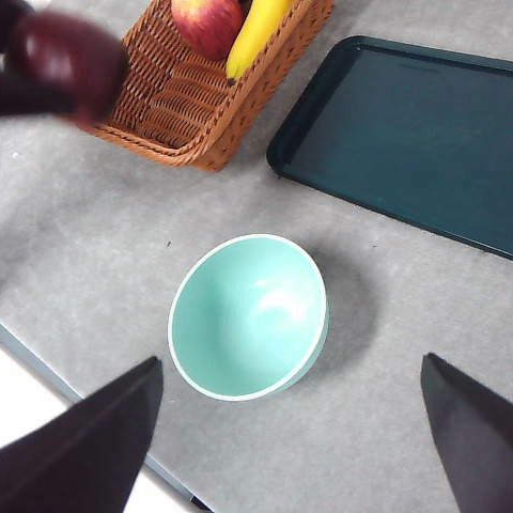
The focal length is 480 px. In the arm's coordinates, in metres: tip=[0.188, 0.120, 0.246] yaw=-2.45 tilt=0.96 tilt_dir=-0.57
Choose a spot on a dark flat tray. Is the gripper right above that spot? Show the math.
Dark flat tray: pixel (448, 145)
Spot straight below the gripper: (427, 470)
Offset right in the image ≈ 0.049 m
Offset up in the image ≈ 0.238 m
Image right, in the arm's axes = (cos(yaw), sin(yaw)) = (cos(-2.45), sin(-2.45)) = (-0.770, -0.638)
Image up, in the arm's axes = (-sin(yaw), cos(yaw)) = (0.638, -0.770)
Move = offset right × image right + offset up × image up = 0.049 × (-0.770, -0.638) + 0.238 × (0.638, -0.770) = (0.114, -0.215) m
Goal = tip + move = (0.188, 0.120) + (0.114, -0.215) = (0.302, -0.095) m
Distance to move = √(0.114² + (-0.215)²) = 0.243 m
Lined up (within 0.02 m)? 0.243 ≥ 0.02, so no
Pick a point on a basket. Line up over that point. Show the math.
Basket: pixel (198, 106)
Spot straight below the gripper: (427, 470)
Offset right in the image ≈ -0.189 m
Offset up in the image ≈ 0.358 m
Image right, in the arm's axes = (cos(yaw), sin(yaw)) = (cos(-2.45), sin(-2.45)) = (-0.770, -0.638)
Image up, in the arm's axes = (-sin(yaw), cos(yaw)) = (0.638, -0.770)
Move = offset right × image right + offset up × image up = -0.189 × (-0.770, -0.638) + 0.358 × (0.638, -0.770) = (0.374, -0.155) m
Goal = tip + move = (0.188, 0.120) + (0.374, -0.155) = (0.562, -0.035) m
Distance to move = √(0.374² + (-0.155)²) = 0.405 m
Lined up to begin with (within 0.02 m)? 0.405 ≥ 0.02, so no
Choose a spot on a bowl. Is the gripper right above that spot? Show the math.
Bowl: pixel (250, 317)
Spot straight below the gripper: (427, 470)
Offset right in the image ≈ -0.122 m
Offset up in the image ≈ 0.113 m
Image right, in the arm's axes = (cos(yaw), sin(yaw)) = (cos(-2.45), sin(-2.45)) = (-0.770, -0.638)
Image up, in the arm's axes = (-sin(yaw), cos(yaw)) = (0.638, -0.770)
Move = offset right × image right + offset up × image up = -0.122 × (-0.770, -0.638) + 0.113 × (0.638, -0.770) = (0.166, -0.009) m
Goal = tip + move = (0.188, 0.120) + (0.166, -0.009) = (0.354, 0.111) m
Distance to move = √(0.166² + (-0.009)²) = 0.166 m
Lined up (within 0.02 m)? 0.166 ≥ 0.02, so no
